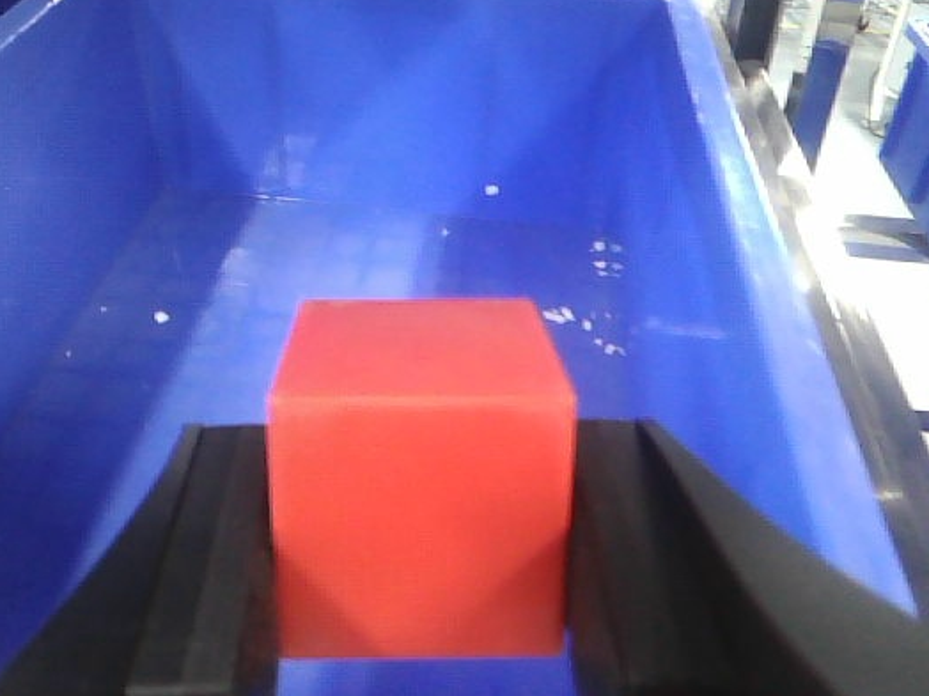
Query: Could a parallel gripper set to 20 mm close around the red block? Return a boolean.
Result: False
